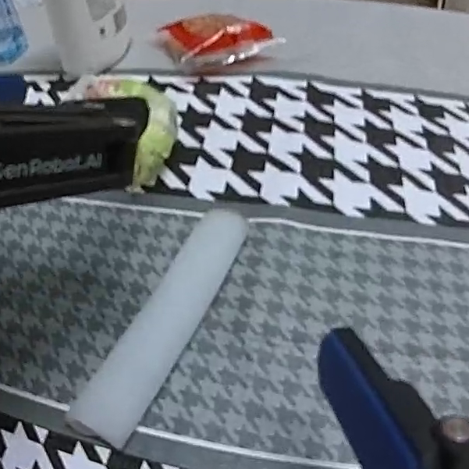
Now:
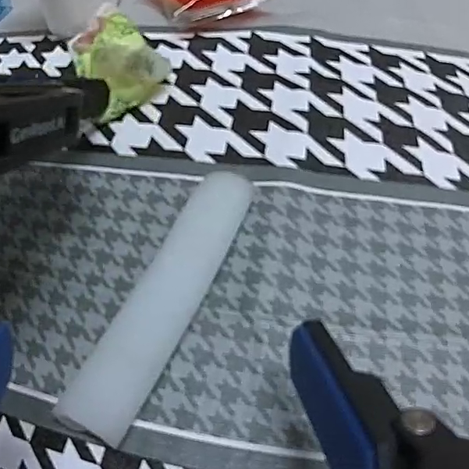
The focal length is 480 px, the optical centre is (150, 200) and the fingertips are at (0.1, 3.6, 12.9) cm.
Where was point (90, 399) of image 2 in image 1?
[99, 407]
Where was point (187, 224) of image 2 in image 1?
[188, 255]
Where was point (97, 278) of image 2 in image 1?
[106, 301]
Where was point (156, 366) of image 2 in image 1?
[157, 379]
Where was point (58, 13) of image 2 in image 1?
[73, 56]
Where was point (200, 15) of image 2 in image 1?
[205, 60]
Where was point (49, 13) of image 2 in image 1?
[65, 55]
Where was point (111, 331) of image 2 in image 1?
[118, 348]
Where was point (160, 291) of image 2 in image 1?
[163, 314]
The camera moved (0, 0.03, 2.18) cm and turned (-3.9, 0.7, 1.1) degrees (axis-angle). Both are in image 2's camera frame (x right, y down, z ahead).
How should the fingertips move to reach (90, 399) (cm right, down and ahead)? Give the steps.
Same point in image 1: (99, 407)
Lens distortion: large, but it mostly cancels out here
Without the rotation = (99, 407) rotated by (3.9, -0.7, -1.1) degrees = (98, 371)
Disparity in y = 371 - 399 = -28 px
Pixels from centre = 371 - 200 = 171 px
Depth = (focal length × move down - pixels from centre × move ahead) / disparity = (480 × 0.03 - 171 × 2.18) / (-28) = (14.4 - 372.78) / (-28) = -358.38 / (-28) = 12.8 cm
Right of the camera ≈ -1.7 cm
Down from the camera ≈ 5.7 cm
From the fingertips = (right, down, depth) - fingertips = (-1.7, 5.7, 12.8) - (0.1, 3.6, 12.9) = (-1.8, 2.1, -0.1) cm
Between the fingers? no
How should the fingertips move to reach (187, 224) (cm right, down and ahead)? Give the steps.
Same point in image 1: (188, 255)
Lens distortion: small
Without the rotation = (188, 255) rotated by (3.9, -0.7, -1.1) degrees = (183, 221)
Disparity in x = 183 - 187 = -4 px, too small to triangulate
Estimated depth ≈ 17.3 cm
Right of the camera = (x - centre x) × depth / focal length = (187 - 150) × 17.3 / 480 = 1.3 cm
Down from the camera = (y - centre y) × depth / focal length = (224 - 200) × 17.3 / 480 = 0.9 cm
From the fingertips = (right, down, depth) - fingertips = (1.3, 0.9, 17.3) - (0.1, 3.6, 12.9) = (1.2, -2.7, 4.4) cm
Between the fingers? no
